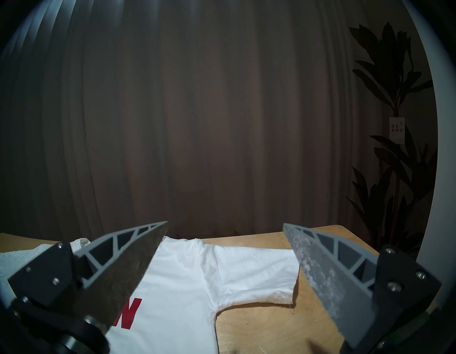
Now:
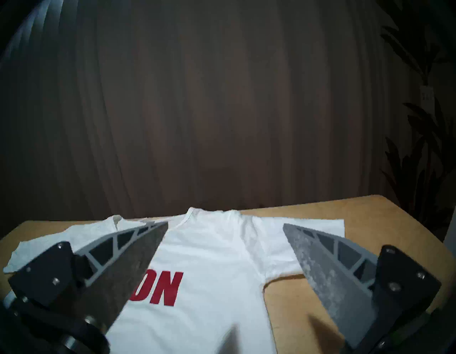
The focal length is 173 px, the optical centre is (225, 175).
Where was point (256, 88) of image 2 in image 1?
[231, 119]
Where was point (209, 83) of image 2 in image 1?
[187, 112]
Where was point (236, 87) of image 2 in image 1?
[213, 118]
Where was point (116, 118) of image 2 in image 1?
[94, 137]
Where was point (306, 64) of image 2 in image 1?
[279, 100]
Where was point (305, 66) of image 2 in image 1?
[278, 102]
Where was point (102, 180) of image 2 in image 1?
[74, 199]
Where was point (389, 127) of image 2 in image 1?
[356, 158]
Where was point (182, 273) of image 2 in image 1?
[140, 300]
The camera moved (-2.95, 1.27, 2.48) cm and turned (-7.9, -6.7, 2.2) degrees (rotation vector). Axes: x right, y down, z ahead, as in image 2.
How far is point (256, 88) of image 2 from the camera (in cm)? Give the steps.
Match in image 1: (231, 119)
Lens distortion: small
Without the rotation = (231, 119) rotated by (7.9, 6.7, -2.2) degrees = (250, 90)
Parallax in x = 250 − 256 = -6 px, too small to triangulate
Estimated depth ≈ 84.6 cm
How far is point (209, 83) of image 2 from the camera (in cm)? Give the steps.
Match in image 1: (187, 112)
Lens distortion: small
Without the rotation = (187, 112) rotated by (7.9, 6.7, -2.2) degrees = (203, 86)
Parallax in x = 203 − 209 = -6 px, too small to triangulate
Estimated depth ≈ 86.9 cm
